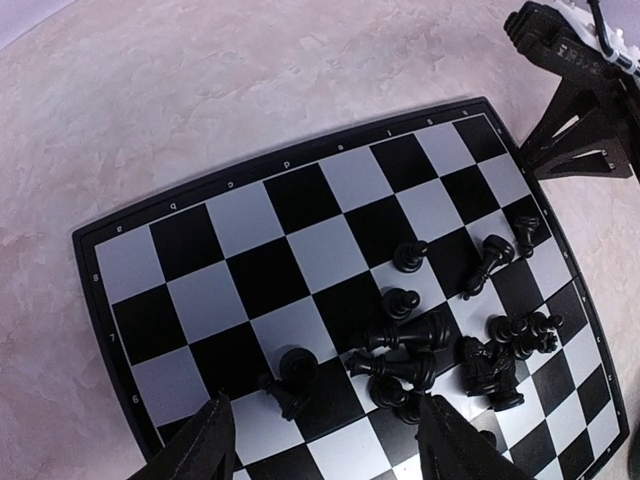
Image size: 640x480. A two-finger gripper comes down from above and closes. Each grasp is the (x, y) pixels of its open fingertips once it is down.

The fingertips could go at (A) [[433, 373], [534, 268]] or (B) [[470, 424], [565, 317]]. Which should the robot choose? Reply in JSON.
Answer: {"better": "B", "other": "slips"}

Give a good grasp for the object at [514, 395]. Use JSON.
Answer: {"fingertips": [[501, 428], [511, 298]]}

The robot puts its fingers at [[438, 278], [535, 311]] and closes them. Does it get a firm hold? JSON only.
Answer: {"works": false, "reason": "slips"}

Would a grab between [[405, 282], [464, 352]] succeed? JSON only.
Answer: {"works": false, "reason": "misses"}

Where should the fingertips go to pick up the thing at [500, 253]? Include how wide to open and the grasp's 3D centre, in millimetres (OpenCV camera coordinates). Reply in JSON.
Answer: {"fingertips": [[451, 236], [528, 273]], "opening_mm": 55, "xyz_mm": [96, 8, 182]}

